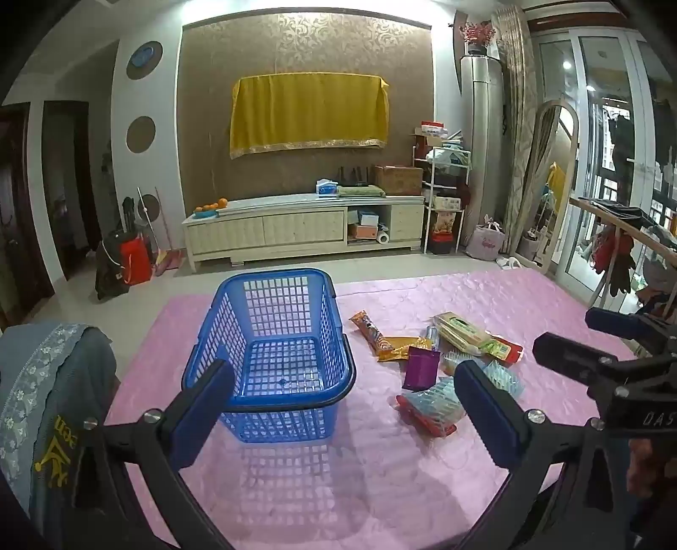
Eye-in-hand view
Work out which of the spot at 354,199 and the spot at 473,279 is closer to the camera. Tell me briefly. The spot at 473,279 is the nearer one.
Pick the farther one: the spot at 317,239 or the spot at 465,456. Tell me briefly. The spot at 317,239 is farther.
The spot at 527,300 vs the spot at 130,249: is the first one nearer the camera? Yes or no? Yes
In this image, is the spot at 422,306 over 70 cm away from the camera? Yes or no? No
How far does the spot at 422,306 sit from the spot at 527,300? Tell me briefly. I'd say 31.4 cm.
